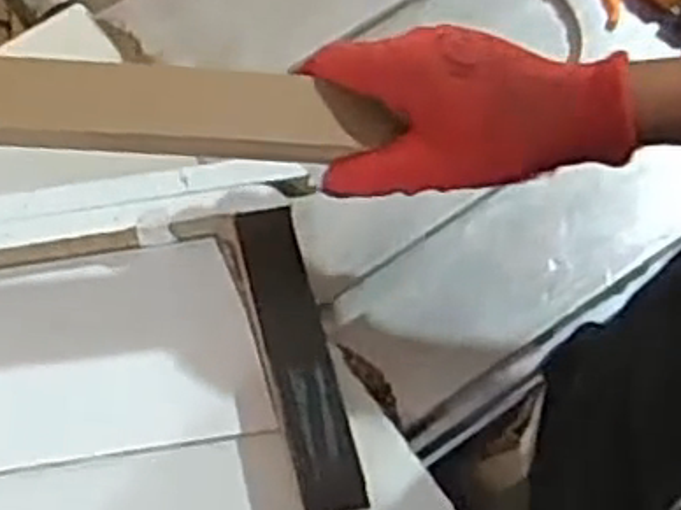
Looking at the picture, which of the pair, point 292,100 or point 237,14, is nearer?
point 292,100

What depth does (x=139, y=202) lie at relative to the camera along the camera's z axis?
0.64 meters

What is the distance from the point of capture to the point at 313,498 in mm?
589

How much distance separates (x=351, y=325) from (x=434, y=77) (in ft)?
0.64

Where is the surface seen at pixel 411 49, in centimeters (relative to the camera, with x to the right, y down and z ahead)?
(3.4, -10.2, 54.2)

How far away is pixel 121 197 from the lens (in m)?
0.64

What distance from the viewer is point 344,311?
68.1cm

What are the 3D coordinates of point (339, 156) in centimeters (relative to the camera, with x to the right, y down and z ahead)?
(-0.1, -5.1, 55.7)

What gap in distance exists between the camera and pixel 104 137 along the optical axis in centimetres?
52.7

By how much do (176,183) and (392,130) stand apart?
0.516ft

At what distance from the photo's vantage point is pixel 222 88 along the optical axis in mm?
541

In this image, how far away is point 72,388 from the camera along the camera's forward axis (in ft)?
2.06

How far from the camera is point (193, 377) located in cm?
62.9

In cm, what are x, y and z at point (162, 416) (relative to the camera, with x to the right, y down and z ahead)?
(-10.5, 9.5, 62.5)

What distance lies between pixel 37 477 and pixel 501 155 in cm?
31.8

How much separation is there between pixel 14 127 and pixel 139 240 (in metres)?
0.16

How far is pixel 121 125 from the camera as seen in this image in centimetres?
52.3

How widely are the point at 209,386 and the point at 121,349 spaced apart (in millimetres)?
58

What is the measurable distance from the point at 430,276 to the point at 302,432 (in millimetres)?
150
